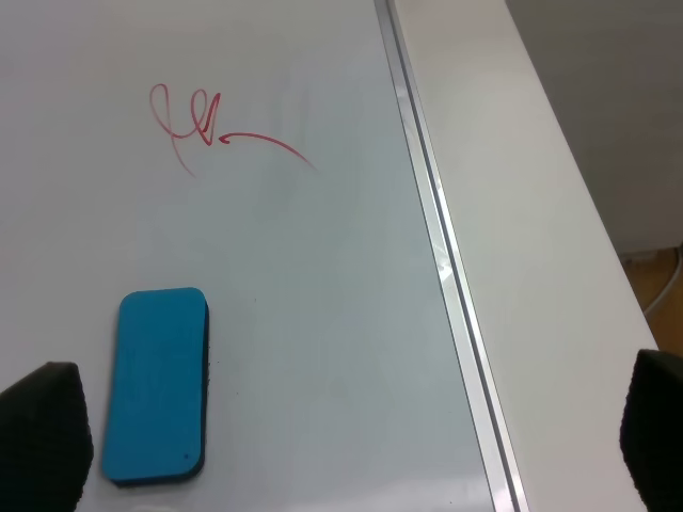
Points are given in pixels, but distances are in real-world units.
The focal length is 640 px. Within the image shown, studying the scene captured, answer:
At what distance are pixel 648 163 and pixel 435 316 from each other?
79.1 cm

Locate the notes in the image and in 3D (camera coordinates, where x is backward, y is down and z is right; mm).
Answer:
(208,128), at (-530, -108, -107)

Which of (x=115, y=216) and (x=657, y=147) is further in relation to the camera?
(x=657, y=147)

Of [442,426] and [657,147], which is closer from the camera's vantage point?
[442,426]

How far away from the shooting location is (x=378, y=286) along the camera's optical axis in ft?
1.45

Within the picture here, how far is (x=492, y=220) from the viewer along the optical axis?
48.0 cm

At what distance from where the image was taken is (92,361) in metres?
0.41

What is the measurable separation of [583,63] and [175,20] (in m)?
0.54

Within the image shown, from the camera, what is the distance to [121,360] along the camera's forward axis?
0.40m

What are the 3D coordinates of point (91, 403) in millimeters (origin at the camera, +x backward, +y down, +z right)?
(-392, 87, -150)

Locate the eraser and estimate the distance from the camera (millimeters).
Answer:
(156, 385), 388 millimeters

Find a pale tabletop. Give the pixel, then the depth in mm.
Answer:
[534,213], 484 mm

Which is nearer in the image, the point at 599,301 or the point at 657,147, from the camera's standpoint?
the point at 599,301

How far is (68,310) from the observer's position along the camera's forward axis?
431 mm

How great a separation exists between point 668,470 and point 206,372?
0.33m

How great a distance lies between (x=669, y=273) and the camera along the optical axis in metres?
1.40

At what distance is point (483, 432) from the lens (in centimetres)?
38.1

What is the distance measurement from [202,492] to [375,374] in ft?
0.40

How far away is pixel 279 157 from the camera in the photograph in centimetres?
51.1

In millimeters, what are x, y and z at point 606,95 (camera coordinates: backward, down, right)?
(-918, -233, 378)
